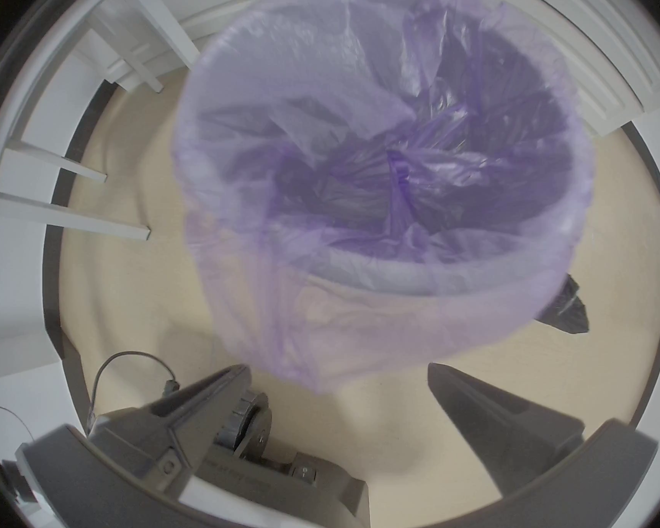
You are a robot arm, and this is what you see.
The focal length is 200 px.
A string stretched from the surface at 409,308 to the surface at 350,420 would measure 22.4 centimetres.
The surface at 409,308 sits 29.2 centimetres from the camera.
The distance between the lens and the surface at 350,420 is 29.2 centimetres.
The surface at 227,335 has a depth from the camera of 31.9 centimetres.
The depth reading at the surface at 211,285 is 32.6 centimetres.
